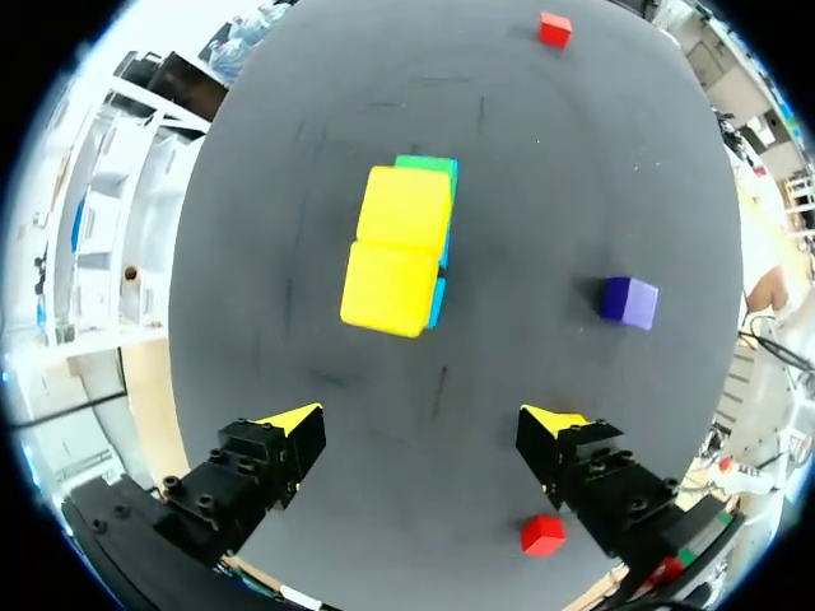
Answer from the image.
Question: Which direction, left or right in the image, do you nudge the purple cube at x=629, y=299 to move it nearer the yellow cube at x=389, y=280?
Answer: left

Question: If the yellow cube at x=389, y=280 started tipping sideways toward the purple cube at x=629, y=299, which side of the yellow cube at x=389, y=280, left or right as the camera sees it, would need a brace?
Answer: right

